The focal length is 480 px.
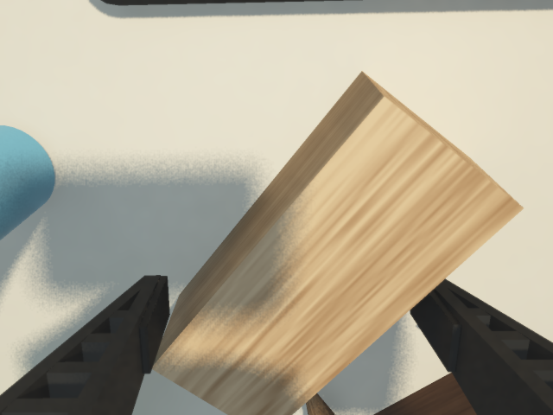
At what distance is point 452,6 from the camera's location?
118mm

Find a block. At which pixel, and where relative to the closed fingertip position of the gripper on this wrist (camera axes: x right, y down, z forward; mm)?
[329, 257], offset (8, -12, -22)

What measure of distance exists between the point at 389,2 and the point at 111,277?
0.115 metres

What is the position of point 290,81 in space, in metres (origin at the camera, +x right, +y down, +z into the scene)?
(0.004, -0.033, 0.126)

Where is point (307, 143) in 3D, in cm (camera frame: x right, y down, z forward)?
(0.8, -1.7, 12.7)

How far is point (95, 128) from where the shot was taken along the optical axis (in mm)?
133

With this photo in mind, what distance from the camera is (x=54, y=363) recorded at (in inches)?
3.29

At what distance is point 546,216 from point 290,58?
85mm

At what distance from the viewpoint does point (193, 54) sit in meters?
0.124

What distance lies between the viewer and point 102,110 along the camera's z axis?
0.131 m

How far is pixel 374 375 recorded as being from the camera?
16.5 centimetres

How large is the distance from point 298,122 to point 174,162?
38mm

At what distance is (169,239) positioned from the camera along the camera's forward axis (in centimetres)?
14.7

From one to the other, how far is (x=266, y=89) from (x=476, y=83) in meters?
0.054

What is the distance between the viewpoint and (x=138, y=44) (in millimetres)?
123
